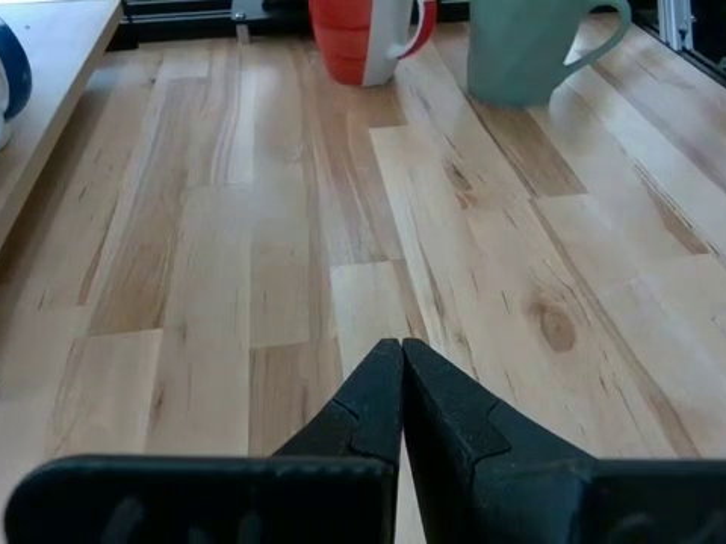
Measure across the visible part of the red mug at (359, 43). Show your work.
Real span ≈ 8.9 cm
Edge pixels: (318, 43), (424, 43)
Span in the image = 424 − 318 = 106 px
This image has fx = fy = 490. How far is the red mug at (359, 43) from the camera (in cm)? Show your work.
Distance from the camera = focal length × real span ÷ span in the image = 490 × 8.9 ÷ 106 = 41.1 cm
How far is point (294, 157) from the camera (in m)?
0.351
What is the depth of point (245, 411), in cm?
21.6
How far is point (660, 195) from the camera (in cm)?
31.9
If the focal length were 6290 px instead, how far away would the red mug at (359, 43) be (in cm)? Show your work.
Distance from the camera = focal length × real span ÷ span in the image = 6290 × 8.9 ÷ 106 = 528.1 cm
